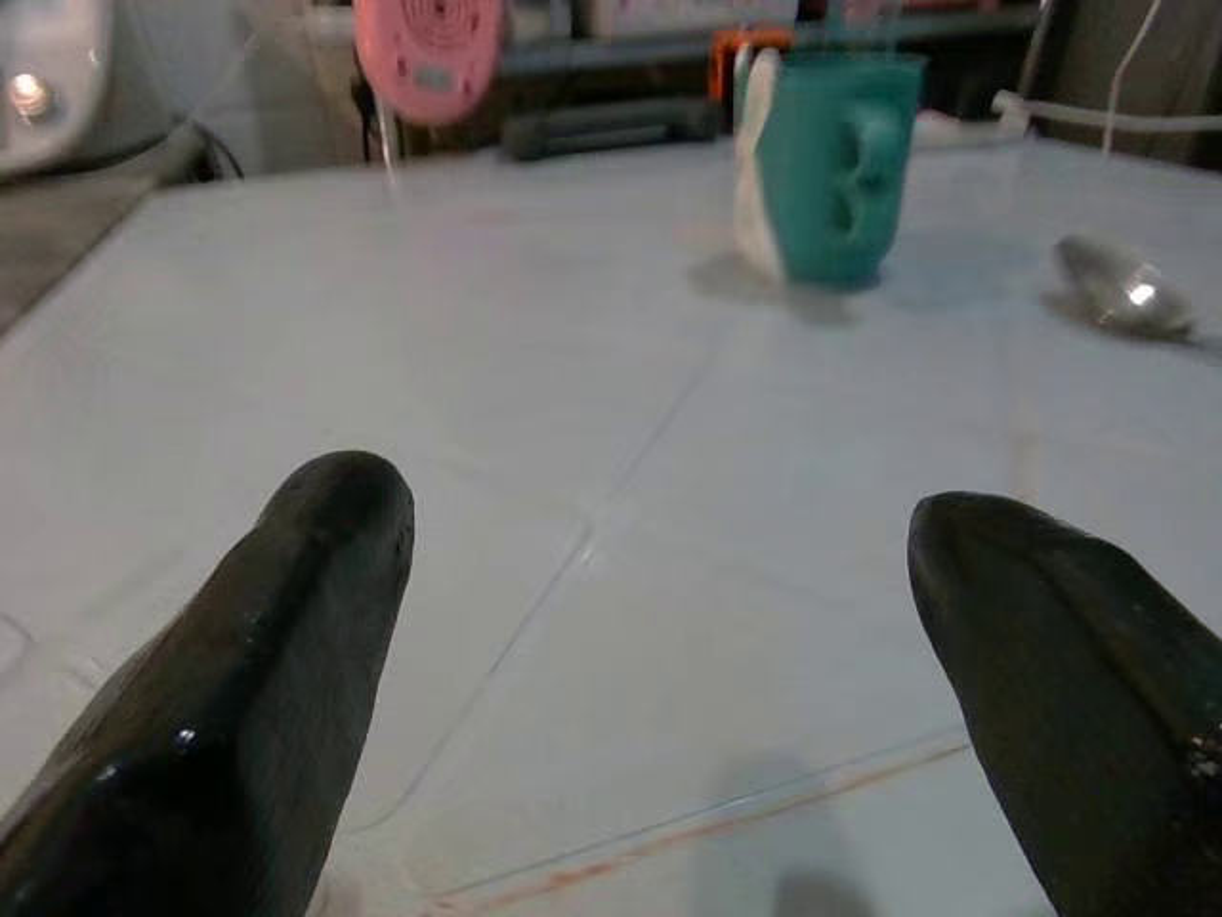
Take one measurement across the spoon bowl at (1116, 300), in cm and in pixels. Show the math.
Actual size ≈ 2.9 cm
Edge pixels: (1103, 328), (1137, 260)
Size in pixels = √((1137 - 1103)² + (328 - 260)²) = 76 px
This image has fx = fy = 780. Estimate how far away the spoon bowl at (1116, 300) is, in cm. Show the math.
Depth = focal length × actual size / size in pixels = 780 × 2.9 / 76 = 29.8 cm
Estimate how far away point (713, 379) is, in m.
0.294
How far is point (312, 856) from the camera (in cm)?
7.2
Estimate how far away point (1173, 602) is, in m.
0.069
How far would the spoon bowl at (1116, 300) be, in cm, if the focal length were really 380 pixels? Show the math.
Depth = focal length × actual size / size in pixels = 380 × 2.9 / 76 = 14.5 cm
